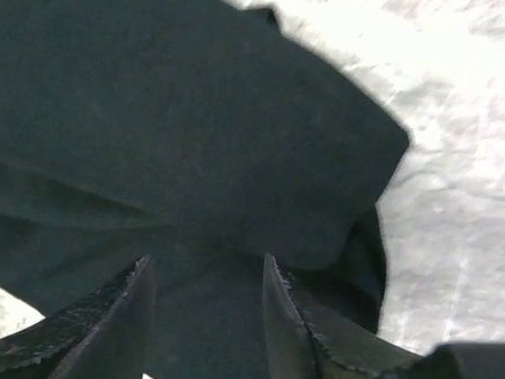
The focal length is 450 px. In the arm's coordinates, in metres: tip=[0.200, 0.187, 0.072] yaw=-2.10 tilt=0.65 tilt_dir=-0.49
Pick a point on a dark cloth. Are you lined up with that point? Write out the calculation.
Dark cloth: pixel (68, 115)
Spot straight below the gripper: (216, 229)
Error right in the picture ≈ -0.061 m
Error up in the picture ≈ 0.049 m
Picture right, in the arm's axes = (cos(yaw), sin(yaw)) = (cos(-2.10), sin(-2.10)) = (-0.505, -0.863)
Picture up, in the arm's axes = (-sin(yaw), cos(yaw)) = (0.863, -0.505)
Move = error right * picture right + error up * picture up = -0.061 * (-0.505, -0.863) + 0.049 * (0.863, -0.505) = (0.073, 0.028) m
Target = tip + move = (0.200, 0.187) + (0.073, 0.028) = (0.273, 0.215) m
Distance to move = sqrt(0.073^2 + 0.028^2) = 0.078 m
Lined up (within 0.02 m)? 0.078 >= 0.02, so no
